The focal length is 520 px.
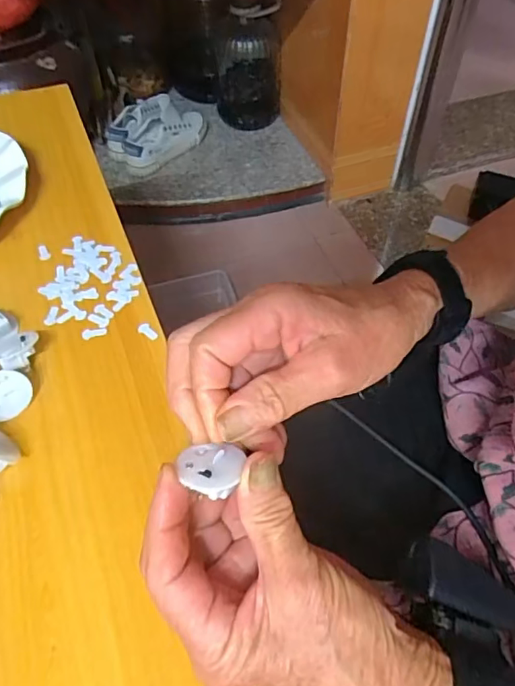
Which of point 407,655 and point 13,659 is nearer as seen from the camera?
point 407,655

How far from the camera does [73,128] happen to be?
21.24 inches

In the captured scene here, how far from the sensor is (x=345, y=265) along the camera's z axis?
1179mm

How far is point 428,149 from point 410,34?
0.32 meters

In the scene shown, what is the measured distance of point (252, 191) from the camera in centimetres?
114.6

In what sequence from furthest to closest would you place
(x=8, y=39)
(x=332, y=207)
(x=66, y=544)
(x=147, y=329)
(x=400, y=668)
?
(x=332, y=207) > (x=8, y=39) > (x=147, y=329) > (x=66, y=544) > (x=400, y=668)

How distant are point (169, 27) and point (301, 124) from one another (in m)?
0.42

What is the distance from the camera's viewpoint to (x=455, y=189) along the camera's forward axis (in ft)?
2.53

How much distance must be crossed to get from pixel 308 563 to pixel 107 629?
0.12m

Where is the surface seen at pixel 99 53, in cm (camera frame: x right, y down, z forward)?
(-42.4, -78.3, 134.9)

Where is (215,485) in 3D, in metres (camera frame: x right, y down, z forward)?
(-0.018, 0.061, 0.237)

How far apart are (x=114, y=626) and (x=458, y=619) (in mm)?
173

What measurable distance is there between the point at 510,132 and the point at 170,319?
3.416 feet

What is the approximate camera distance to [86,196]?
0.48 metres

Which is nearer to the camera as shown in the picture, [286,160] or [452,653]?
[452,653]

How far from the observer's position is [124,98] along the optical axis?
1293 millimetres

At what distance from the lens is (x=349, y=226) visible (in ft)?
3.85

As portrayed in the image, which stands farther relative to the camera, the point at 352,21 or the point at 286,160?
the point at 286,160

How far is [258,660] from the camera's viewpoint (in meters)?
0.23

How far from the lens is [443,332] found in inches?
11.85

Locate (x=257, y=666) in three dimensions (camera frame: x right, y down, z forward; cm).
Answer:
(0.1, 13.2, 22.8)

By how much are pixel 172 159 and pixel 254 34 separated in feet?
1.12

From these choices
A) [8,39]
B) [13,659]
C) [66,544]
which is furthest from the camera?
[8,39]
